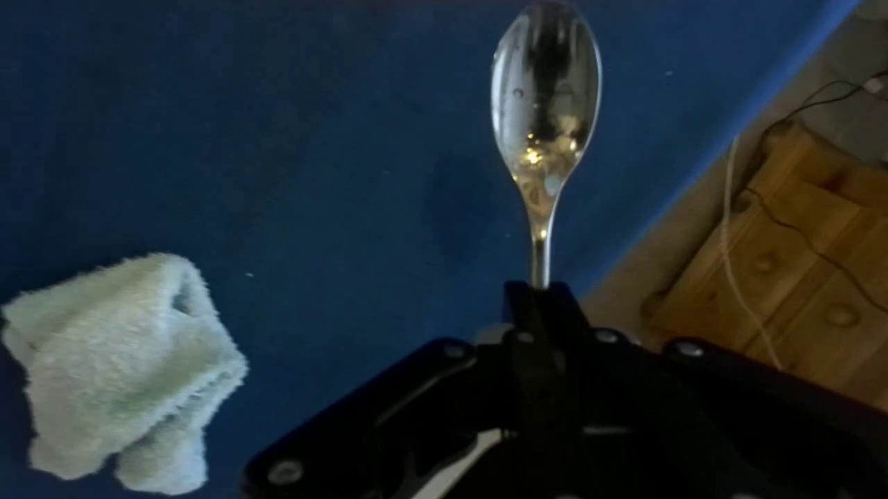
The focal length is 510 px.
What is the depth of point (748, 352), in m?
1.187
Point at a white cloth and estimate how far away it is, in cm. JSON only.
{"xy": [124, 360], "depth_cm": 22.8}
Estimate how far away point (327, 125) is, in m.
0.241
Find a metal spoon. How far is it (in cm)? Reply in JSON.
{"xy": [547, 90], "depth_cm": 15.9}
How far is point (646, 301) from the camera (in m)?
1.434
